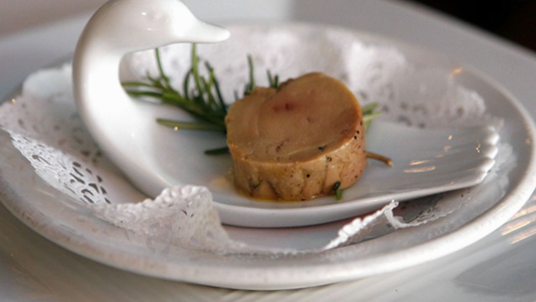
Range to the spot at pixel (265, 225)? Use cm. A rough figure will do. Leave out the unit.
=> 23
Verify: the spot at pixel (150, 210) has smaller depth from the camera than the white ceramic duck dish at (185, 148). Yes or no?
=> yes
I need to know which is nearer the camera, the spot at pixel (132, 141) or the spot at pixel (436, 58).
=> spot at pixel (132, 141)
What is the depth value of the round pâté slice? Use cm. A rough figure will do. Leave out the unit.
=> 23
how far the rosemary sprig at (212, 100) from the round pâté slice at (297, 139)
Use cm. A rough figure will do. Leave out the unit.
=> 5
